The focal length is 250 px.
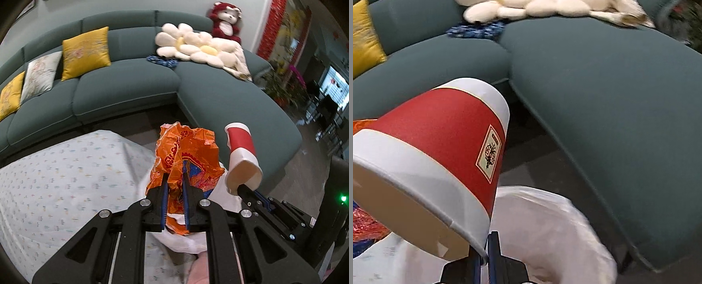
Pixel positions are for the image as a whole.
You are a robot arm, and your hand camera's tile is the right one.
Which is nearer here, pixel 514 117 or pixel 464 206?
pixel 464 206

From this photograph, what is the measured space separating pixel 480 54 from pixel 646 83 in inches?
21.85

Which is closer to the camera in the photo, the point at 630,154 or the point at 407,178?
the point at 407,178

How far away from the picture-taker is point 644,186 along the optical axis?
42.7cm

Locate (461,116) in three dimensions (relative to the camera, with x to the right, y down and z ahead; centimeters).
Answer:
(-3.0, -1.3, 11.2)

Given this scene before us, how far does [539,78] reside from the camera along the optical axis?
70.1 cm

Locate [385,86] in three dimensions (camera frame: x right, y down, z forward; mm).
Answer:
(-493, -216, 769)

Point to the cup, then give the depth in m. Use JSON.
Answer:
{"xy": [440, 151], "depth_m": 0.091}

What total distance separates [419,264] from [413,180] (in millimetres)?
255

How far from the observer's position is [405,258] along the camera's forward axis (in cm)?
24.6

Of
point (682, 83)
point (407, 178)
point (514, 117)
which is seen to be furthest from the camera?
point (514, 117)

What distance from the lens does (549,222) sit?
322 millimetres

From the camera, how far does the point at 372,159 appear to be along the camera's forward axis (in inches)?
2.86

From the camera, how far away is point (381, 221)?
97 mm

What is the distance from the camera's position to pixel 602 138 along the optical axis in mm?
510

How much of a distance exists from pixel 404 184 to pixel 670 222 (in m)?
0.45

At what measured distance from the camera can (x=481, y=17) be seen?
1.08 meters

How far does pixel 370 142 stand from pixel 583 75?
0.63 meters
